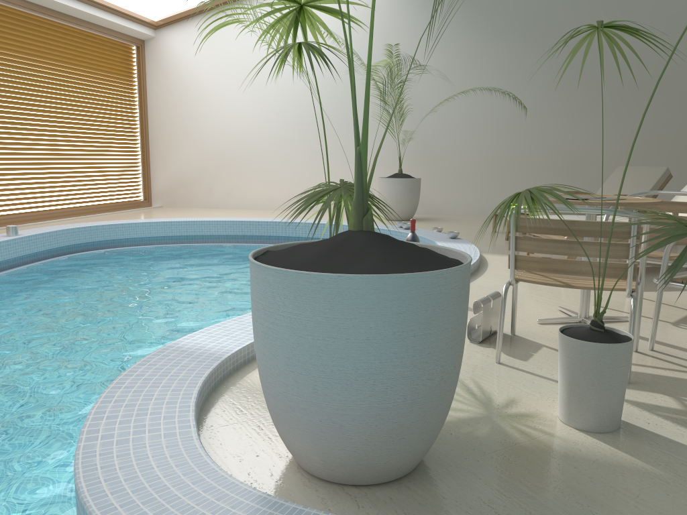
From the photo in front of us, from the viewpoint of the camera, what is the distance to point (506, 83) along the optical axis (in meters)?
9.36

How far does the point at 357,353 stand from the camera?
4.93 ft

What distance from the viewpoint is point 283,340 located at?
1.58 meters

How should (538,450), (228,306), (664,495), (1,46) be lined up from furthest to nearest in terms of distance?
1. (1,46)
2. (228,306)
3. (538,450)
4. (664,495)

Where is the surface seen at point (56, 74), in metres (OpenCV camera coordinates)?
(-4.34, -2.77, 8.98)

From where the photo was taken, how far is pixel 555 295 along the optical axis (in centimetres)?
414

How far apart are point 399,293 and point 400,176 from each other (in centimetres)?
759

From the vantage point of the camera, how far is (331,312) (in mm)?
1492

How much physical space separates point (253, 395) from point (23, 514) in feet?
2.84

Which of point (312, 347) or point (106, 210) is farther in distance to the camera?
point (106, 210)

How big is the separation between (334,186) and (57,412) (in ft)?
5.60

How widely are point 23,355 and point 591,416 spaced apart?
317 centimetres

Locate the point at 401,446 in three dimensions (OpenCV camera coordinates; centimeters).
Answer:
(16, 52, 163)

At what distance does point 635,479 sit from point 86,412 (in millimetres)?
2315

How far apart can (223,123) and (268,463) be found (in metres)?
9.49

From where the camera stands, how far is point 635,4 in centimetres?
875

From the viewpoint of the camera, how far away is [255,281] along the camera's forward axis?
5.42 feet

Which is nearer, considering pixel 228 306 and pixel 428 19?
pixel 228 306

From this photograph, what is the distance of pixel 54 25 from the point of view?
889 cm

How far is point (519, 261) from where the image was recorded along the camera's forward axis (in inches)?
108

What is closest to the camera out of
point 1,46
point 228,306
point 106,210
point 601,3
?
point 228,306

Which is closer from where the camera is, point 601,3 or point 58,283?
point 58,283

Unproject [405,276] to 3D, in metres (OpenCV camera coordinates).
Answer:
(0.15, 0.05, 1.48)
